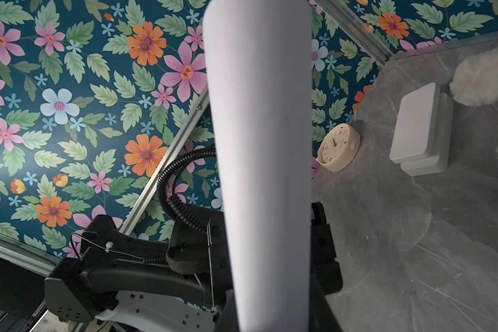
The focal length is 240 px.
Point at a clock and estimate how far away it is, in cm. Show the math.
Position in the image: (337, 150)
Edges: (325, 167), (352, 128)
Span in pixels = sqrt((352 - 325)^2 + (167 - 128)^2) = 47 px
Physical span ≈ 11.6 cm
Distance from the camera = focal length * physical span / span in pixels = 240 * 11.6 / 47 = 59.2 cm
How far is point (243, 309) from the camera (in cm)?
5.9
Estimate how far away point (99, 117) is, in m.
0.64
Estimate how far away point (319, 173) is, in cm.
69.4
